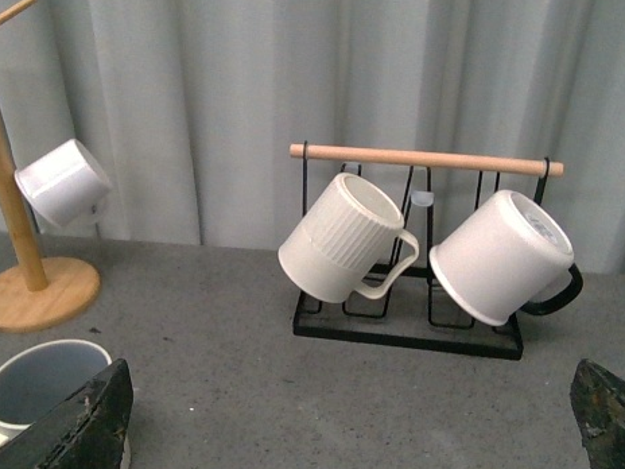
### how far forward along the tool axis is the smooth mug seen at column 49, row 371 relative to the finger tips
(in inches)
Around 8.7 inches to go.

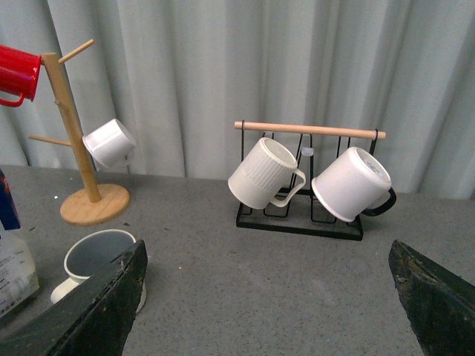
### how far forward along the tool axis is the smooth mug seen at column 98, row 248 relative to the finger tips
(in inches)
Around 8.6 inches to go.

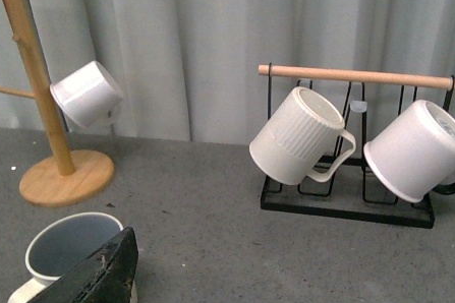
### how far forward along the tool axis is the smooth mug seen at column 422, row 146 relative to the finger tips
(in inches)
Around 11.8 inches to go.

